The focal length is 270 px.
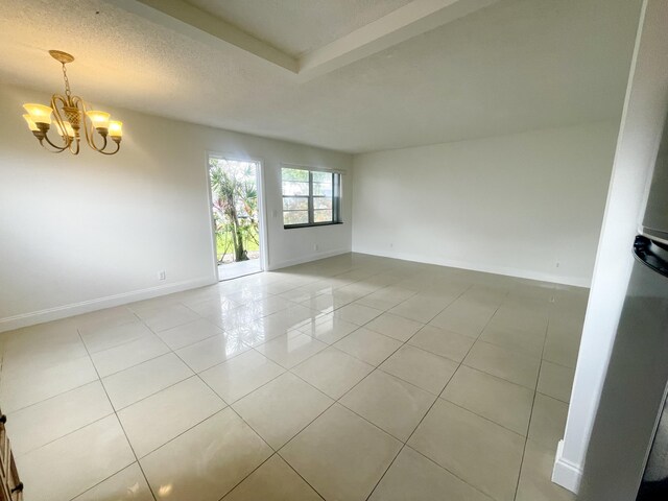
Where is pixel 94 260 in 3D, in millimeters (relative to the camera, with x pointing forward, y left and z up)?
(3186, 2875, -119)

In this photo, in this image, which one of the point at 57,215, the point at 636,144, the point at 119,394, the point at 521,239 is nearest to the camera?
the point at 636,144

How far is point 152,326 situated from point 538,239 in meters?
5.56

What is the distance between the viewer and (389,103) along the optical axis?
118 inches

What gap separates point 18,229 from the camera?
272 centimetres

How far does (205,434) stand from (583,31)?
3435 mm

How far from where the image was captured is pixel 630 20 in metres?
1.60

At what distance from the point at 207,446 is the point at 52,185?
10.6 feet

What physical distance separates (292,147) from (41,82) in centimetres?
331

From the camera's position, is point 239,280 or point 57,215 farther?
point 239,280

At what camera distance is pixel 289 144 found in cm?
507

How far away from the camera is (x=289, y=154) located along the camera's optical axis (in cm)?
509

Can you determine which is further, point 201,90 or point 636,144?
point 201,90

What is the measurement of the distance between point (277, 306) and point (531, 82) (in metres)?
3.55

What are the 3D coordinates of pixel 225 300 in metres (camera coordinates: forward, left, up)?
(3.60, 1.47, -0.67)

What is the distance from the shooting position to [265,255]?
16.3ft

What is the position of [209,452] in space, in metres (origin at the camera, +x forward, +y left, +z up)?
(1.43, 0.67, -1.09)

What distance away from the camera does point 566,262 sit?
414 centimetres

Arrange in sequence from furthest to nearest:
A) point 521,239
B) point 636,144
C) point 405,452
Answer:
point 521,239
point 405,452
point 636,144

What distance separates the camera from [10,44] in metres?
1.84

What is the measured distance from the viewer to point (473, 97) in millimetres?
2820

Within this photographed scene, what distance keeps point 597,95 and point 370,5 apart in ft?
9.14

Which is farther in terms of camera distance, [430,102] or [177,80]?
[430,102]
